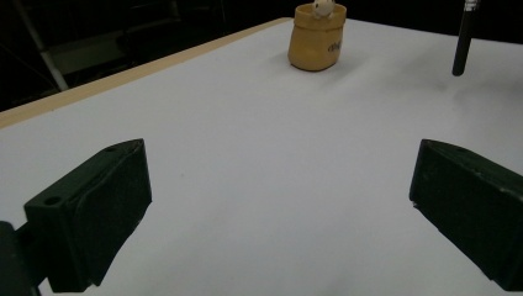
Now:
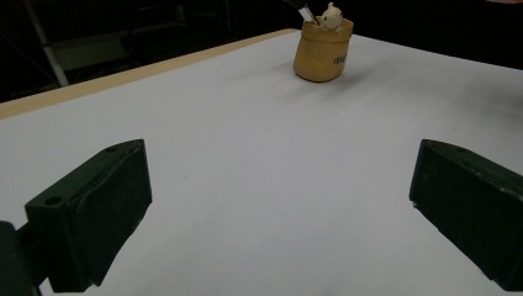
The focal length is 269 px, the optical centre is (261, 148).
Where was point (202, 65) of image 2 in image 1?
[197, 62]
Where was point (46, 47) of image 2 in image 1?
[43, 52]
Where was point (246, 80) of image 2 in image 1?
[241, 74]
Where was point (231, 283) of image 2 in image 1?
[233, 278]
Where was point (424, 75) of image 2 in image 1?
[423, 57]
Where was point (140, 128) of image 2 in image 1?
[138, 128]
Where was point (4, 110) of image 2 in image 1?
[3, 119]
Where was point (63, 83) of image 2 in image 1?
[63, 87]
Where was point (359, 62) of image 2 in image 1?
[355, 48]
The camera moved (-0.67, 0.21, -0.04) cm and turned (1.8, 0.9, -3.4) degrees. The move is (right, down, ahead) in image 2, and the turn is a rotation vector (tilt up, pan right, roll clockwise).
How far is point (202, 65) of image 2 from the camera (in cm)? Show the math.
Same point in image 1: (197, 62)
Lens distortion: small
With the camera's turn undone = (197, 62) rotated by (-1.8, -0.9, 3.4) degrees = (198, 67)
Parallax in x = 198 − 202 = -4 px, too small to triangulate
Depth by eye ≈ 45.1 cm
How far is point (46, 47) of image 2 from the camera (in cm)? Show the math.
Same point in image 1: (43, 52)
Lens distortion: small
With the camera's turn undone = (43, 52) rotated by (-1.8, -0.9, 3.4) degrees = (44, 47)
Parallax in x = 44 − 46 = -2 px, too small to triangulate
Depth by eye ≈ 129.0 cm
